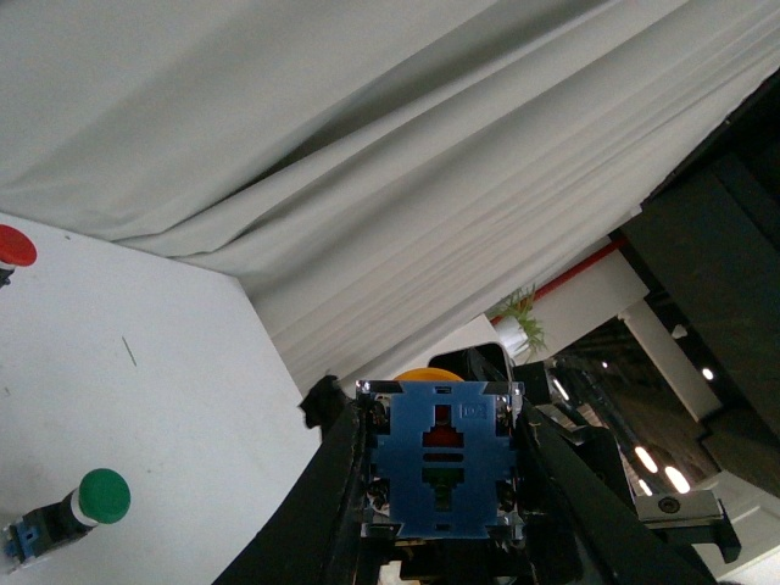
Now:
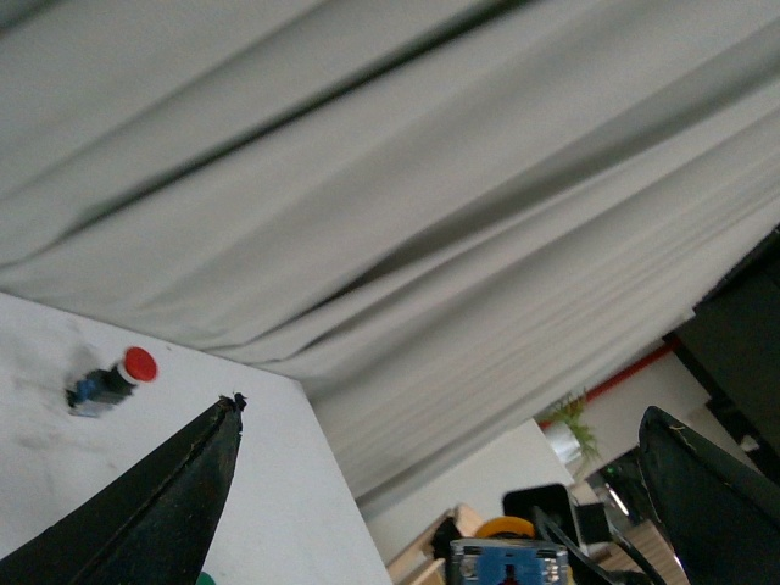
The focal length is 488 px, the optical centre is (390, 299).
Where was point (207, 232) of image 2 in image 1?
[78, 77]
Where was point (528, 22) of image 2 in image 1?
out of view
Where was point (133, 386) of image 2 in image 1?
[9, 273]
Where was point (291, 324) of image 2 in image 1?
[215, 209]
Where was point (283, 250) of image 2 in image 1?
[188, 112]
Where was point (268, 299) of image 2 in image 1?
[180, 176]
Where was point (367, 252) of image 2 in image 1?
[293, 119]
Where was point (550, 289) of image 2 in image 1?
[501, 173]
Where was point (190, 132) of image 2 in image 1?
out of view
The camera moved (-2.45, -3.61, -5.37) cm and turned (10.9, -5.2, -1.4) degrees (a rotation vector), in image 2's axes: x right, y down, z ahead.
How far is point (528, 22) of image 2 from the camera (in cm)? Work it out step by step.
Match in image 1: out of view, so can't triangulate
Depth ~ 41.6 cm
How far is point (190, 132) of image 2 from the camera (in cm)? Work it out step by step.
Match in image 1: out of view, so can't triangulate
Depth ~ 36.9 cm
